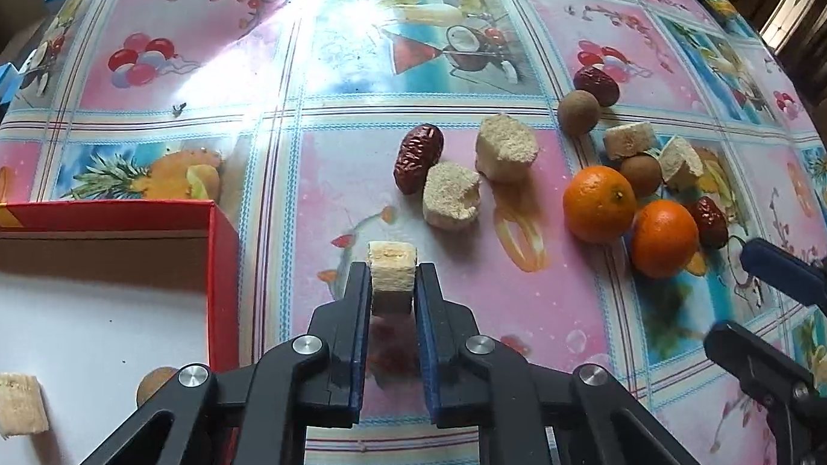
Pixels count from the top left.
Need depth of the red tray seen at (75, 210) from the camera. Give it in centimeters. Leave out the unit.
11
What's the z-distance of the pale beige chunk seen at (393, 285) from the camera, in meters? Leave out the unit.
0.11
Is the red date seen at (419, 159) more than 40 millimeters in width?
nope
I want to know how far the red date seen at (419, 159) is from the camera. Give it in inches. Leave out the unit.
6
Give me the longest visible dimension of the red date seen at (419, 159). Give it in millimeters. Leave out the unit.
32
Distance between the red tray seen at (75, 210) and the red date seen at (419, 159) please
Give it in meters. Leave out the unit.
0.15
